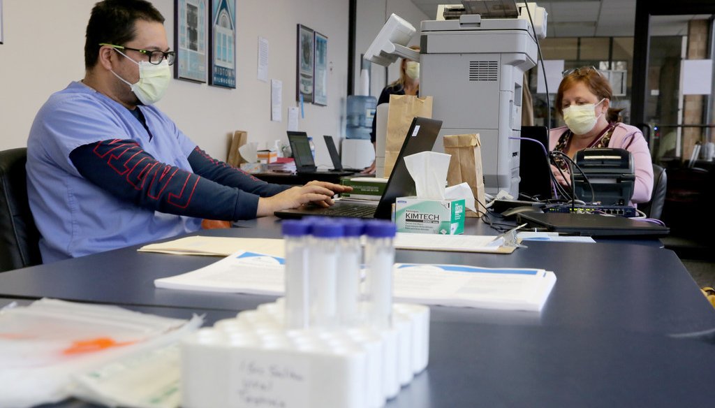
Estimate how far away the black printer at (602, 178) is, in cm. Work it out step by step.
Endpoints: (571, 176), (635, 176)
Physical size ≈ 19.8 cm
Size in pixels = 635 - 571 = 64 px
Focal length ≈ 680 px
Distance = focal length * physical size / size in pixels = 680 * 19.8 / 64 = 210.4 cm
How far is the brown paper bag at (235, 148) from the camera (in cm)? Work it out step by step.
Endpoints: (239, 130), (235, 167)
Physical size ≈ 21.2 cm
Size in pixels = sqrt((239 - 235)^2 + (167 - 130)^2) = 37 px
Distance = focal length * physical size / size in pixels = 680 * 21.2 / 37 = 389.6 cm
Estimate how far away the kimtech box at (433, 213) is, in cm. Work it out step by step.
Endpoints: (392, 212), (465, 216)
Physical size ≈ 15.9 cm
Size in pixels = sqrt((465 - 392)^2 + (216 - 212)^2) = 73 px
Distance = focal length * physical size / size in pixels = 680 * 15.9 / 73 = 148.1 cm
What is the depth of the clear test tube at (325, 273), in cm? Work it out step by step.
Endpoints: (328, 219), (321, 327)
Physical size ≈ 8.1 cm
Size in pixels = sqrt((328 - 321)^2 + (327 - 219)^2) = 108 px
Distance = focal length * physical size / size in pixels = 680 * 8.1 / 108 = 51.0 cm
